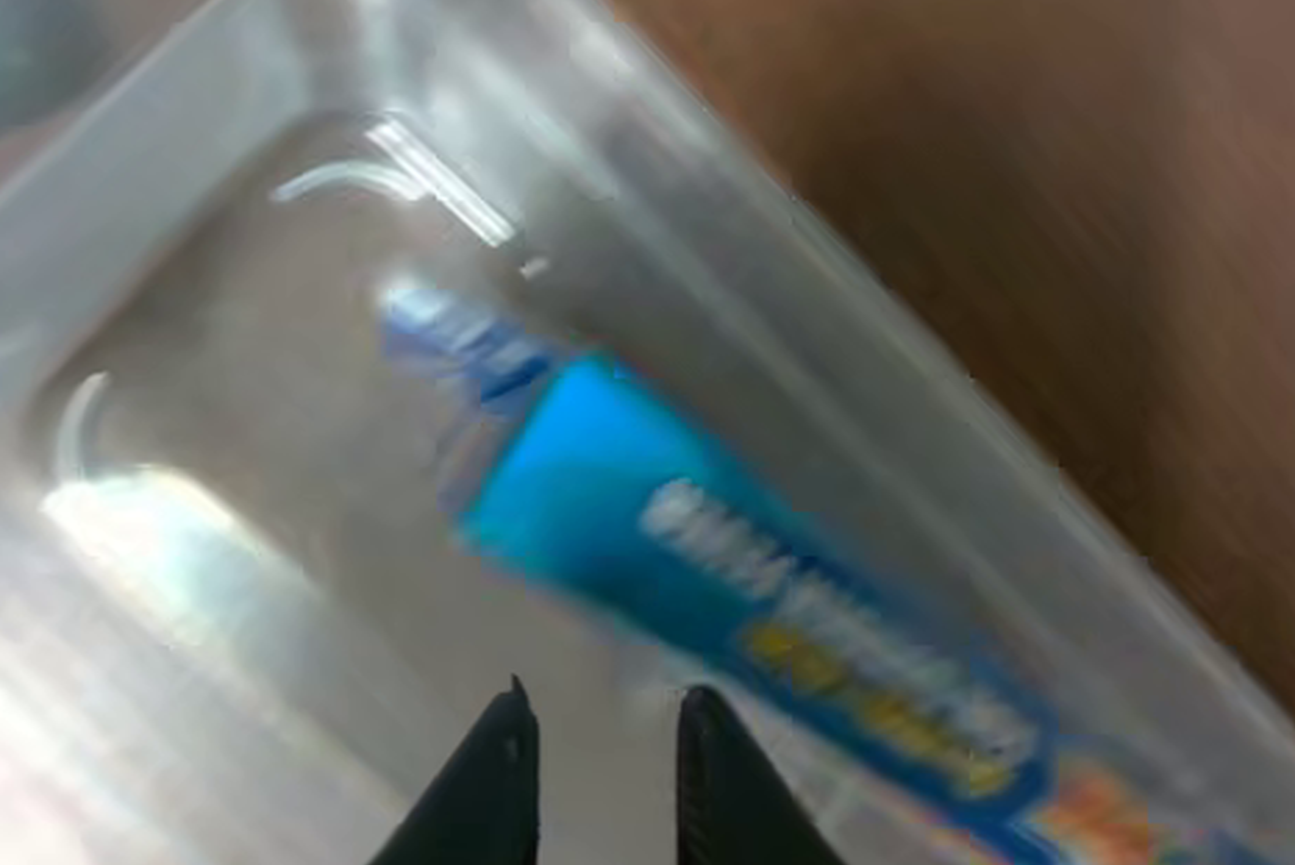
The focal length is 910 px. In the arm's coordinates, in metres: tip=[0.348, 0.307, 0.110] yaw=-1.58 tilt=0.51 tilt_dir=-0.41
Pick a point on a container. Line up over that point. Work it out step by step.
Container: at (129, 641)
Where the gripper would land: (499, 600)
Gap right in the picture ≈ -0.080 m
Gap up in the picture ≈ -0.007 m
Picture right, in the arm's axes = (cos(yaw), sin(yaw)) = (cos(-1.58), sin(-1.58)) = (-0.009, -1.000)
Picture up, in the arm's axes = (-sin(yaw), cos(yaw)) = (1.000, -0.009)
Move = gap right · picture right + gap up · picture up = -0.080 · (-0.009, -1.000) + (-0.007) · (1.000, -0.009) = (-0.006, 0.080) m
New position = tip + move = (0.348, 0.307) + (-0.006, 0.080) = (0.342, 0.387) m
Length of the move = √((-0.006)² + 0.080²) = 0.080 m
Lined up already (within 0.02 m)? 0.080 ≥ 0.02, so no
